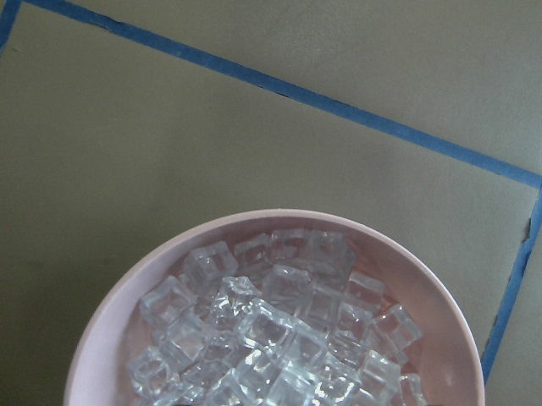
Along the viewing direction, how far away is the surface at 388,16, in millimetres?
283 mm.

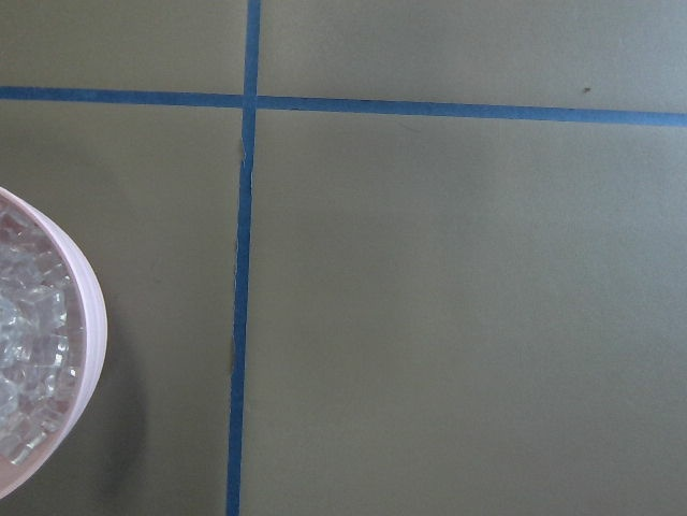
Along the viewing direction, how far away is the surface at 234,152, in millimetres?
378 mm.

